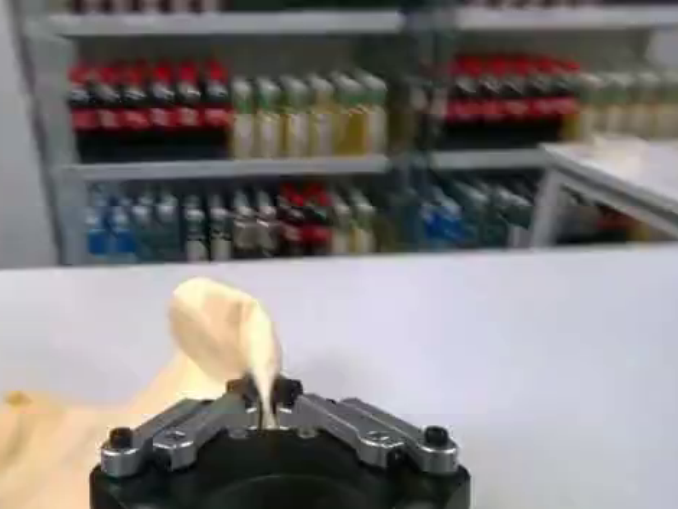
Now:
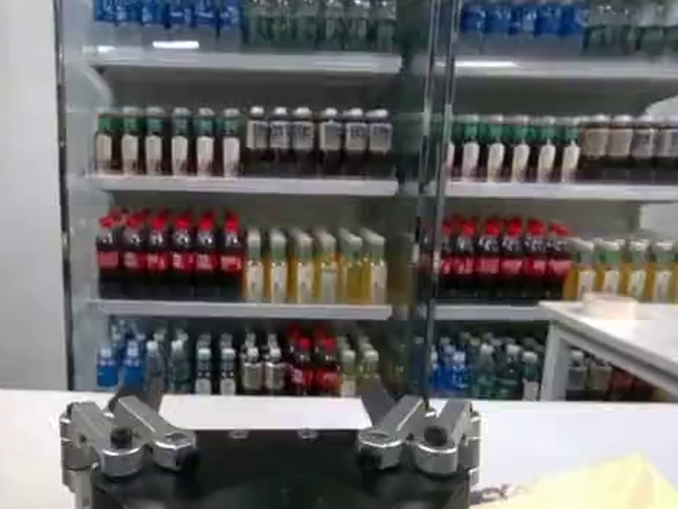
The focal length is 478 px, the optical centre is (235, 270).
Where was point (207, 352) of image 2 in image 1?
[196, 214]
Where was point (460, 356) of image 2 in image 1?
[454, 206]
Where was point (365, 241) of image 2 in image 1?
[365, 87]
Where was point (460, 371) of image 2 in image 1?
[454, 221]
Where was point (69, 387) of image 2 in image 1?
[58, 260]
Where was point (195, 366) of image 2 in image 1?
[185, 229]
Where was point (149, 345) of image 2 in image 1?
[135, 210]
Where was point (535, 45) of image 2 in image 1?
out of view
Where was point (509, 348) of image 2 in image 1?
[502, 195]
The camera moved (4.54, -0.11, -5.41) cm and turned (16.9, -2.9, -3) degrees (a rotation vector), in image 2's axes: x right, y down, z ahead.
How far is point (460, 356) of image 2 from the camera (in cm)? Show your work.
In image 1: (454, 206)
Lens distortion: small
With the camera's turn undone = (454, 206) rotated by (-16.9, 2.9, 3) degrees = (485, 361)
Parallax in x = 485 - 460 = 25 px
Pixels from centre = 485 - 235 = 250 px
Depth = (focal length * move right - pixels from centre * move ahead) / parallax = (478 * 4.54 - 250 * (-5.41)) / 25 = (2170.12 - (-1352.5)) / 25 = 3522.62 / 25 = 140.9 cm
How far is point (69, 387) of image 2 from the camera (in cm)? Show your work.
In image 1: (58, 260)
Lens distortion: small
With the camera's turn undone = (58, 260) rotated by (-16.9, 2.9, 3) degrees = (77, 394)
Parallax in x = 77 - 69 = 8 px, too small to triangulate
Depth ≈ 133.2 cm
